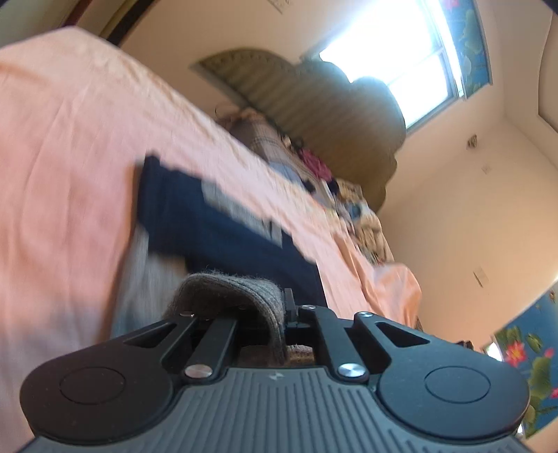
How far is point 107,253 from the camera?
0.207m

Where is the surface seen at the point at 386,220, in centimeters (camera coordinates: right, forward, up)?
(118.2, 258.3, 12.3)

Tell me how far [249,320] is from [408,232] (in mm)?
2662

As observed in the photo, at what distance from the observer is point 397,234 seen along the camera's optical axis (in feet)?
8.075

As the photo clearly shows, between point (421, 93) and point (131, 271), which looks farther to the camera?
point (421, 93)

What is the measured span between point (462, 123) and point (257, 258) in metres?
2.648

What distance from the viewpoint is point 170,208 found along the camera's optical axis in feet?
0.976

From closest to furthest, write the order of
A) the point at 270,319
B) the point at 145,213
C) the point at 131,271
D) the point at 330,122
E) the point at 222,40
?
the point at 270,319, the point at 131,271, the point at 145,213, the point at 222,40, the point at 330,122

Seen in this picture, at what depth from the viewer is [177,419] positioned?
0.136 feet

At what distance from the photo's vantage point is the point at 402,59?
1.360 m

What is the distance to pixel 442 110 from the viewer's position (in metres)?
1.756

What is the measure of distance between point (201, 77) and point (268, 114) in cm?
46.2

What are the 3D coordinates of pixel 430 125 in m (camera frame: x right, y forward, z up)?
(1.367, 1.856, 0.934)

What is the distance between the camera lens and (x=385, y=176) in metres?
2.156

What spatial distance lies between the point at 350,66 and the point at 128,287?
170.6cm

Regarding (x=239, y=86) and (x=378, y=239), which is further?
(x=378, y=239)

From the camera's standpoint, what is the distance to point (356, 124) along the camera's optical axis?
1656 mm

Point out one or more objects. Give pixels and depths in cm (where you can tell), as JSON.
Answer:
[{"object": "grey-brown knitted garment", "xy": [227, 296]}, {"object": "grey band", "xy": [238, 212]}, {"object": "bright window", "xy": [390, 59]}, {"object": "green padded headboard", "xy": [314, 104], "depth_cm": 146.3}, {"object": "peach bedsheet", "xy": [70, 139], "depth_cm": 22.2}]
